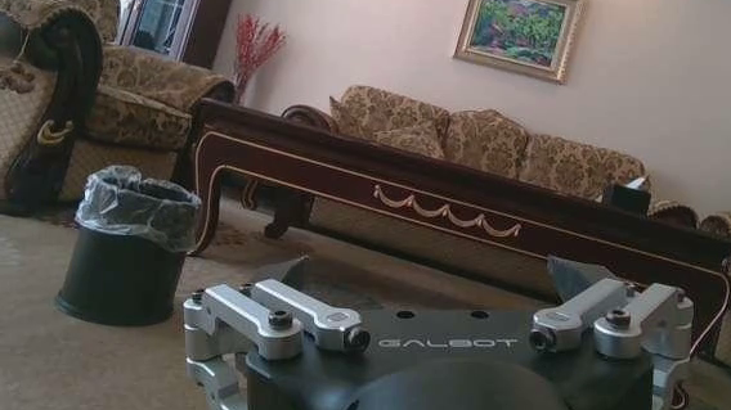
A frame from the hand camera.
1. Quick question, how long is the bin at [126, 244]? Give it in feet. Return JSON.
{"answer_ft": 1.1}
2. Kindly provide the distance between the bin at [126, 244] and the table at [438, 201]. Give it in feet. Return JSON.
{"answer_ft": 2.8}
